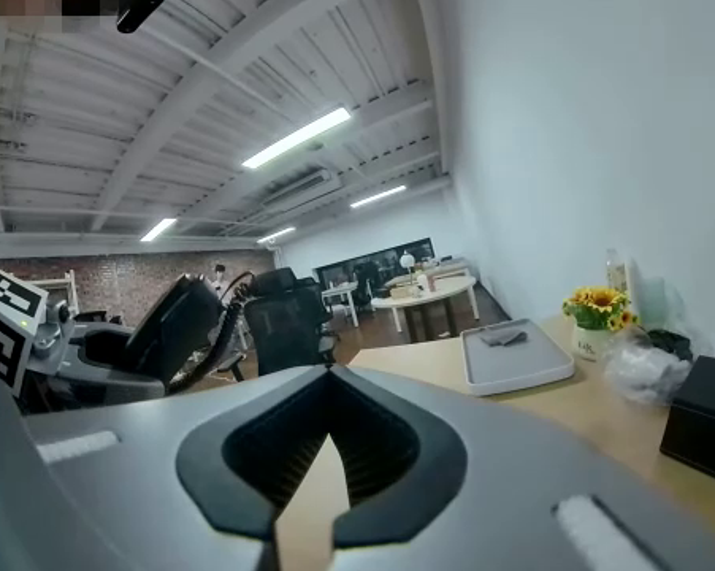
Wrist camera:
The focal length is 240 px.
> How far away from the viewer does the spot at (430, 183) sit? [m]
About 4.21 m.
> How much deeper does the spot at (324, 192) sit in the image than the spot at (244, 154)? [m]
About 1.03 m.
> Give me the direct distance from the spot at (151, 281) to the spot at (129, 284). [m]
About 0.47 m.
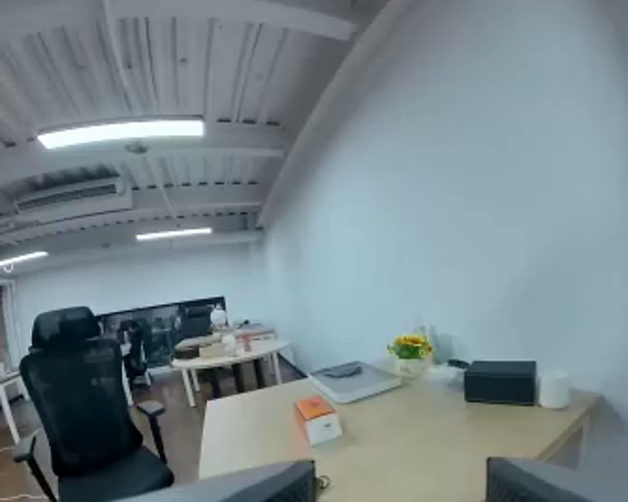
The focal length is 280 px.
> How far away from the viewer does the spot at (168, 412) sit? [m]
About 2.85 m.
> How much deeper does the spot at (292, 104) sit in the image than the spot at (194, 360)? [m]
About 0.74 m.
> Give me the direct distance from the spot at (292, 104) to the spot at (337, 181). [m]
About 1.17 m.
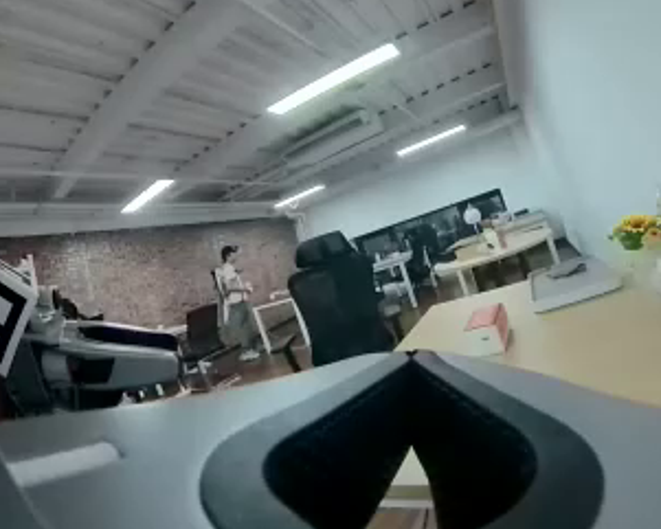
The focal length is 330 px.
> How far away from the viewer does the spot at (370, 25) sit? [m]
About 2.46 m.
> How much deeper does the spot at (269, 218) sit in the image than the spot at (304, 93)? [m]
About 2.72 m.
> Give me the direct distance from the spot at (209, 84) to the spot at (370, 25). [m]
About 1.64 m.
